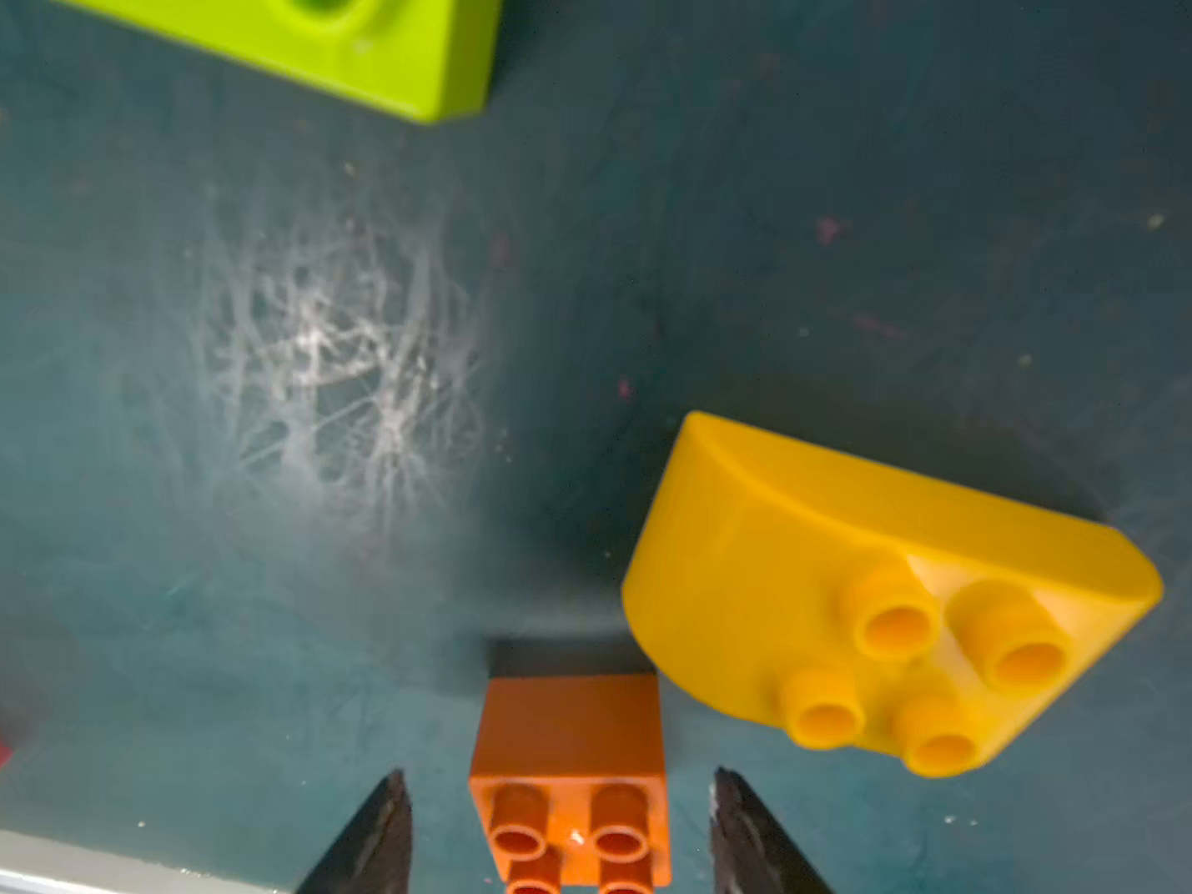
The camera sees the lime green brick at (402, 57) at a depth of 46 mm.
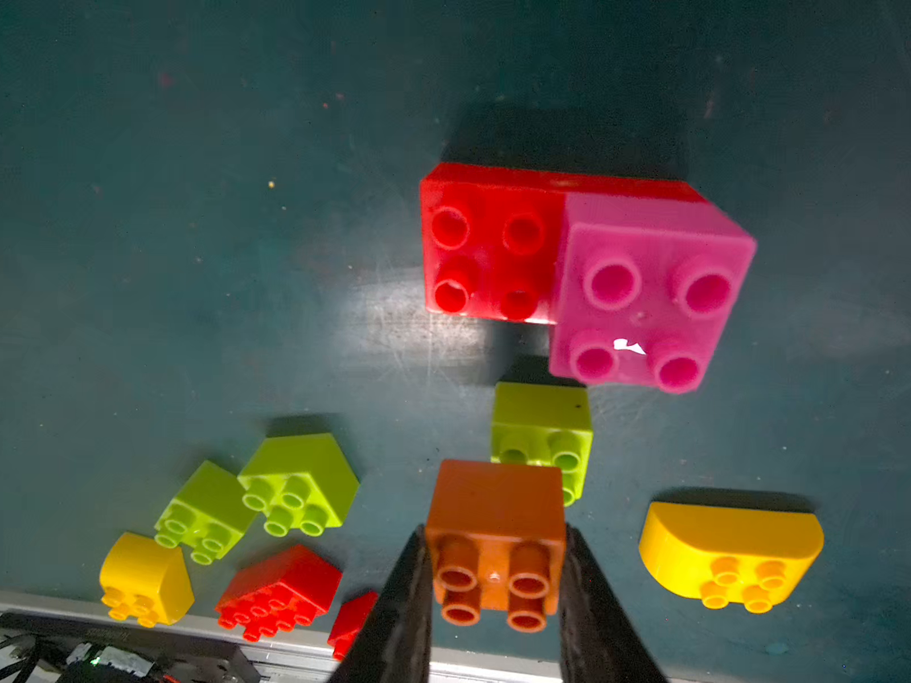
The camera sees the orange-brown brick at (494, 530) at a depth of 83 mm.
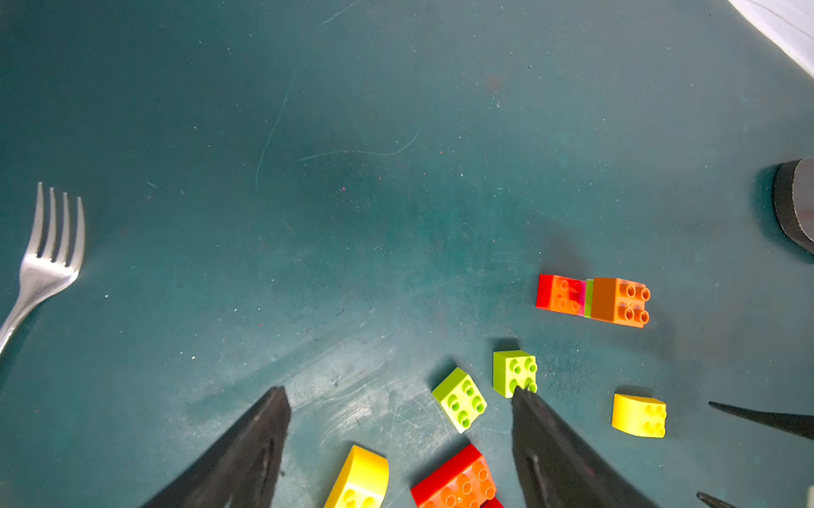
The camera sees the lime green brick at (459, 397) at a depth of 233 mm.
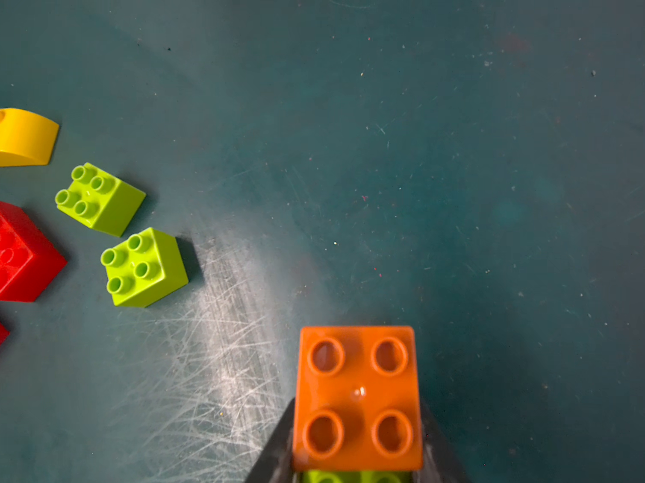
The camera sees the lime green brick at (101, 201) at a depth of 179 mm.
